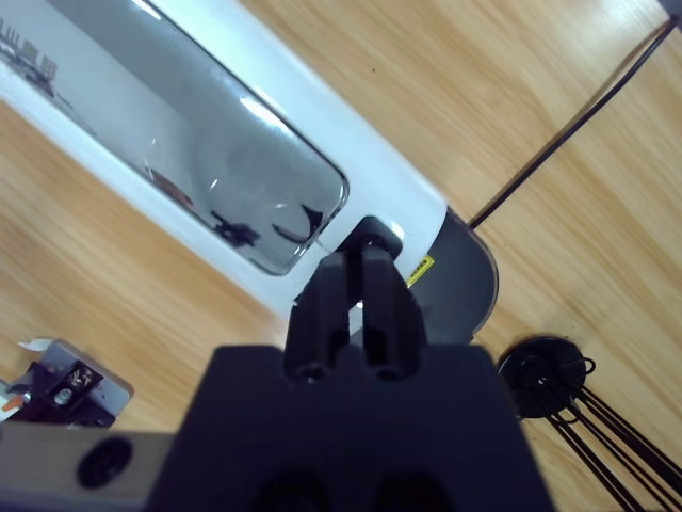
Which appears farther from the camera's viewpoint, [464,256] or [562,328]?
[562,328]

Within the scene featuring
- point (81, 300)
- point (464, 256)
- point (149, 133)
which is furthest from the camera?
point (81, 300)

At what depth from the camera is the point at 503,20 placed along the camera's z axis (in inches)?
11.66

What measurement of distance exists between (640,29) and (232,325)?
0.528m

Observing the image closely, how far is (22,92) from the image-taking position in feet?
0.372

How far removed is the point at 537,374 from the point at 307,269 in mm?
374

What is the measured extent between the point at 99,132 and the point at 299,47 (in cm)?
24.9

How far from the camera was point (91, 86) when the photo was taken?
10.8 centimetres

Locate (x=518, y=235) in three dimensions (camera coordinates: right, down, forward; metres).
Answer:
(0.185, -0.040, 0.347)

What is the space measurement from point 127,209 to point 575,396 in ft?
1.845

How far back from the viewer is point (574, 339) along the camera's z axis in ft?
1.247

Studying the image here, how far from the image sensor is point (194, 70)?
10.9cm

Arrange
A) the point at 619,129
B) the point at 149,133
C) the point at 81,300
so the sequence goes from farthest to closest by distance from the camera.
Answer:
the point at 81,300 > the point at 619,129 > the point at 149,133

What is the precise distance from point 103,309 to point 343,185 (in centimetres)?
37.4

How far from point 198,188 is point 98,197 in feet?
0.977

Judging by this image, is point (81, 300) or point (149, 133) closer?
point (149, 133)

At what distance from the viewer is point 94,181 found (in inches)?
12.75

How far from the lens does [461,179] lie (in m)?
0.332

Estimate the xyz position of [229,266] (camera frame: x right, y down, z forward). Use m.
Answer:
(-0.051, -0.002, 0.134)

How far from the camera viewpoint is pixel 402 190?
0.129 m

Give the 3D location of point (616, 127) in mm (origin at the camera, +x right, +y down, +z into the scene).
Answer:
(275, -149, 320)

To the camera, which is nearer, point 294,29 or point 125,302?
point 294,29

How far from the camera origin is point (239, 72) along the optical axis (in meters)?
0.113
